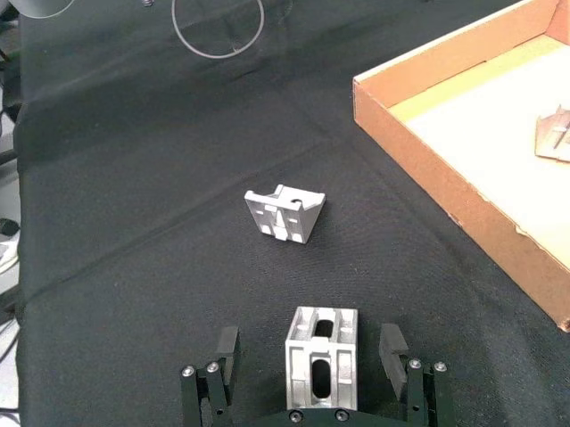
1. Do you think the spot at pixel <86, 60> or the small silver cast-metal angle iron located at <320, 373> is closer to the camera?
The small silver cast-metal angle iron located at <320, 373>
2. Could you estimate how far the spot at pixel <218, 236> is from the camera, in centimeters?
24.5 cm
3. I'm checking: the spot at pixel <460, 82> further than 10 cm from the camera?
Yes
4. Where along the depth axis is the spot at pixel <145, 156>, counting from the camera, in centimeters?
30.4 cm
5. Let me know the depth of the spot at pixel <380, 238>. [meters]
0.224 m
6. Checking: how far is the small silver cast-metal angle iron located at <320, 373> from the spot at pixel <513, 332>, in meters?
0.103 m
